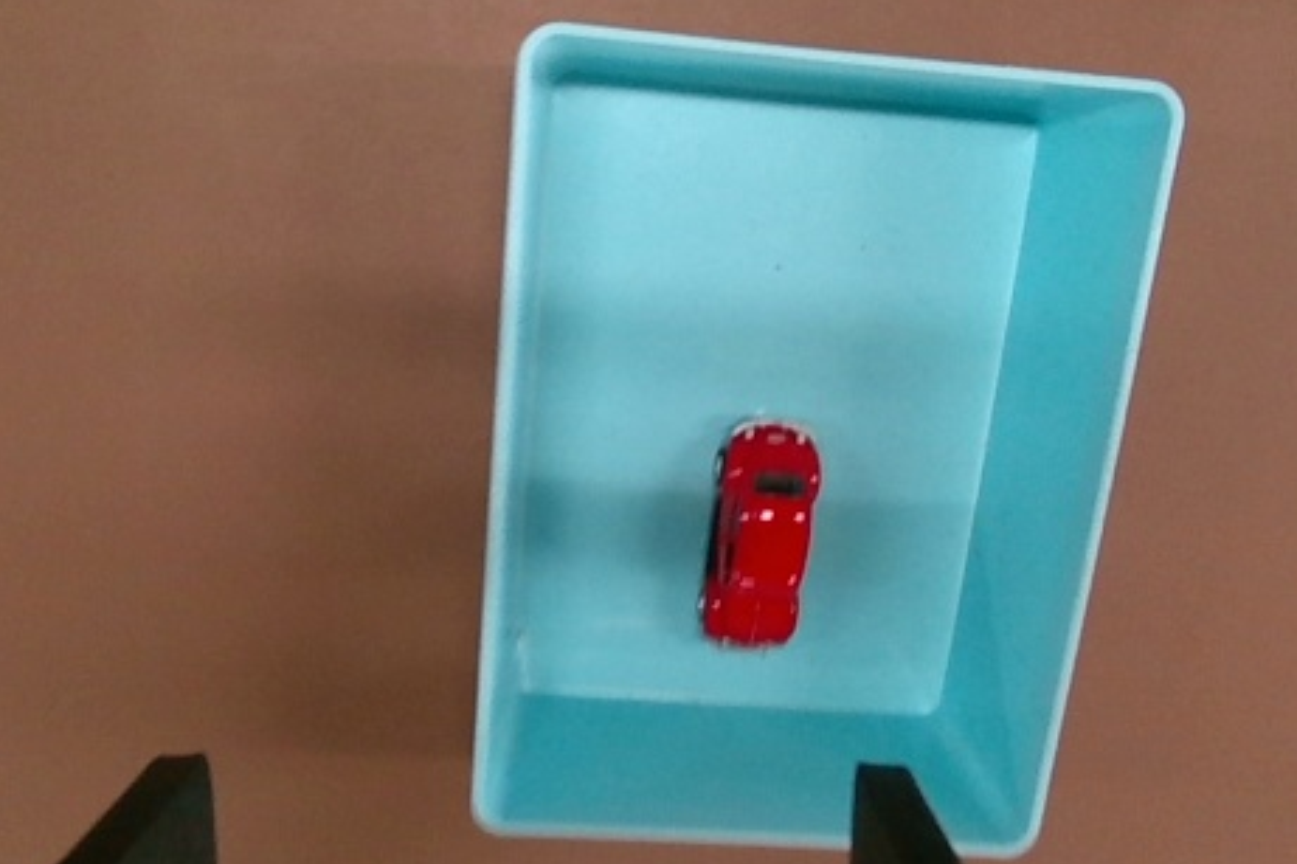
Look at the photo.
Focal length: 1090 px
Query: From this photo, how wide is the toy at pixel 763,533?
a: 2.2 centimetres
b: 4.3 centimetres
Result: b
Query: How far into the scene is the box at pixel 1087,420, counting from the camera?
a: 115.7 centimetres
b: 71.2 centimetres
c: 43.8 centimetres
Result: c
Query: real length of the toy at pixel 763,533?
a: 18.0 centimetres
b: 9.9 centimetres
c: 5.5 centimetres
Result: b
